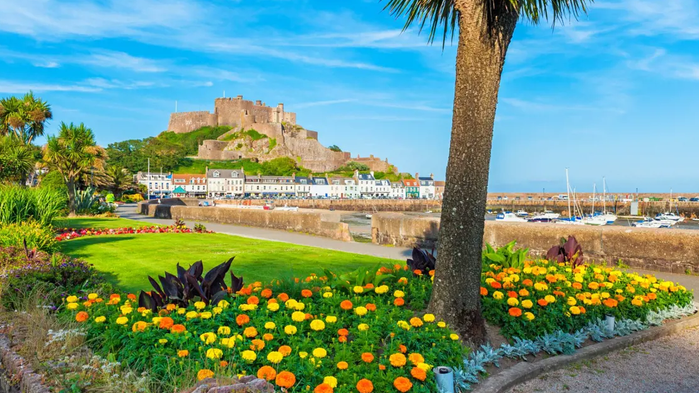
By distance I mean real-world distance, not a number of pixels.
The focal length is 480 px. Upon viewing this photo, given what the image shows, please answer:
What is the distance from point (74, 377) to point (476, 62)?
4094 mm

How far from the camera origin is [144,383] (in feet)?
10.0

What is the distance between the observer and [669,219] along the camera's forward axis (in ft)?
170

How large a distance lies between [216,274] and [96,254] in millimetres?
6442

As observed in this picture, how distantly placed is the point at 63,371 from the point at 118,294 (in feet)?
7.44

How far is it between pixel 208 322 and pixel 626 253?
833 cm

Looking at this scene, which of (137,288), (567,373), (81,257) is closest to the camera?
(567,373)

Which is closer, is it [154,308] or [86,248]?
[154,308]

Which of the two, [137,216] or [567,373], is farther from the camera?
[137,216]

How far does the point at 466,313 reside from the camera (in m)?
4.58

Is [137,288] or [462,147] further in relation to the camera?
[137,288]

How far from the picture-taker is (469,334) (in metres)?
4.52

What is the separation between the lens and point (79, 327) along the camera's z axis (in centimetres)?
421

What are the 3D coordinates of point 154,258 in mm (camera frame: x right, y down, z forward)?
(-3962, 1264, 9851)

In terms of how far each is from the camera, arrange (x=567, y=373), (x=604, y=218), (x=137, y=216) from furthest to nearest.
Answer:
(x=604, y=218) > (x=137, y=216) > (x=567, y=373)

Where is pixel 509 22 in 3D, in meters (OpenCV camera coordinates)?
(1.58, -1.71, 4.66)

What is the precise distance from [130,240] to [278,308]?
10014 mm

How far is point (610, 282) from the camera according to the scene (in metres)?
6.24

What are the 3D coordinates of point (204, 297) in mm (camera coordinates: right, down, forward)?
(-1449, 1013, 4841)

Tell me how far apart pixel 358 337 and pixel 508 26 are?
3286mm

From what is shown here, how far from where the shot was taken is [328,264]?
9.37 meters

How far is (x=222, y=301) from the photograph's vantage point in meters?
4.67

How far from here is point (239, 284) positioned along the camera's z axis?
17.3 ft
